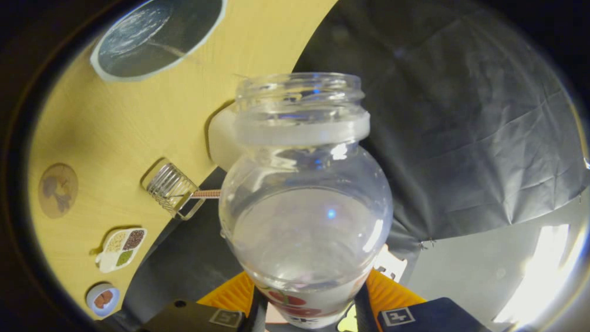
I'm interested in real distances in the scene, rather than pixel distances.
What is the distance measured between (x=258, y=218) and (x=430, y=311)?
9.3 cm

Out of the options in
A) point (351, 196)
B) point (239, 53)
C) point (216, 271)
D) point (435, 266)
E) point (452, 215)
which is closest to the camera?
point (351, 196)

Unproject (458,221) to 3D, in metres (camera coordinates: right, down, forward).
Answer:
(1.040, 0.368, 0.850)

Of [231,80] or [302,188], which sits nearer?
[302,188]

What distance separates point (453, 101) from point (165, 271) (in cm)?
132.8

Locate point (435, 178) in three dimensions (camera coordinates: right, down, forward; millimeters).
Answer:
(698, 48, 777)

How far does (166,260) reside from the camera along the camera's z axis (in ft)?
1.775

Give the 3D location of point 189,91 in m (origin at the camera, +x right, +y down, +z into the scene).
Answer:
(-0.191, -0.157, 0.285)

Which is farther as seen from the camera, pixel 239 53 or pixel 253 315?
pixel 239 53

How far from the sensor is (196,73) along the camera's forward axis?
265 millimetres

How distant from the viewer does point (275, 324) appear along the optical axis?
0.554 meters

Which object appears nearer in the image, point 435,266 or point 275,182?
point 275,182

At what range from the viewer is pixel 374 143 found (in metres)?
0.847

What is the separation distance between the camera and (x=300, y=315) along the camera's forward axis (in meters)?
0.078

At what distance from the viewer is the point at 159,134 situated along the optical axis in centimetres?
28.3

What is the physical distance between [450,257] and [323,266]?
5.827ft

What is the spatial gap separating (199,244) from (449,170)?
1172 mm

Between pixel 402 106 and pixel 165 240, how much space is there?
3.648 feet

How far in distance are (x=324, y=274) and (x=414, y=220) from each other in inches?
52.24

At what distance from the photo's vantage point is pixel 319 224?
60 millimetres

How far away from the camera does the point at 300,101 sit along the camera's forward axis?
0.179ft

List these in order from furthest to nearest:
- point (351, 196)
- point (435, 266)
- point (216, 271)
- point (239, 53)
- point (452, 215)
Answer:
point (435, 266) → point (452, 215) → point (216, 271) → point (239, 53) → point (351, 196)

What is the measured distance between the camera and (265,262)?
6.2cm
